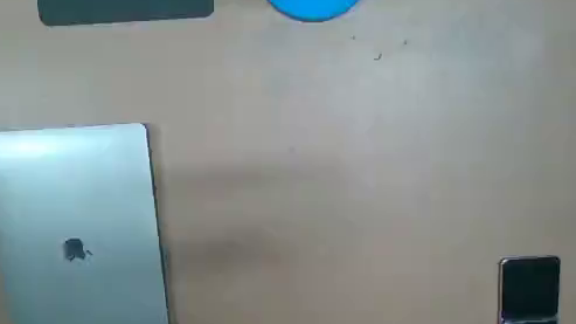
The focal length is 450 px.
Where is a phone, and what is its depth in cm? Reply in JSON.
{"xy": [528, 280], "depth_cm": 56.8}
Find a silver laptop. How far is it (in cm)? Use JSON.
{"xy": [71, 198], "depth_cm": 56.1}
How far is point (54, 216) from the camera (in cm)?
56.6
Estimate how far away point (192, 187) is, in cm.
56.1
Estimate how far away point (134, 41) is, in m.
0.53
